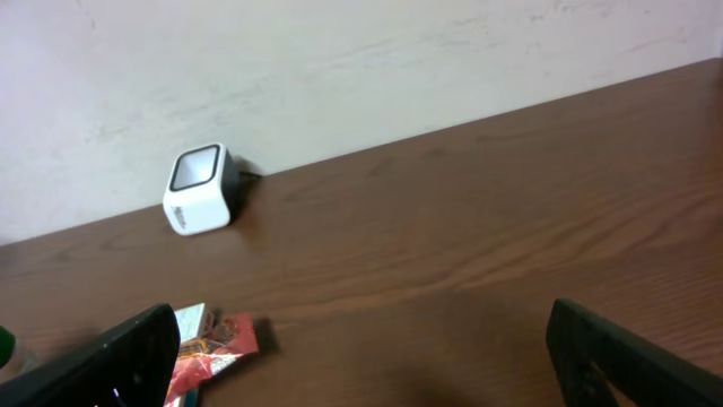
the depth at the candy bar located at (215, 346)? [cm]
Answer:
29.5 cm.
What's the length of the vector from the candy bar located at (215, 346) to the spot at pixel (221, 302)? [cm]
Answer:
9.1 cm.
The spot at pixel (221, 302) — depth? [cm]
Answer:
38.1 cm.
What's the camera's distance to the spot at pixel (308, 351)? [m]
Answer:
0.298 m.
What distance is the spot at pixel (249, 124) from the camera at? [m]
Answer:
0.594 m.
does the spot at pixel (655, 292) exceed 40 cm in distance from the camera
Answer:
No.
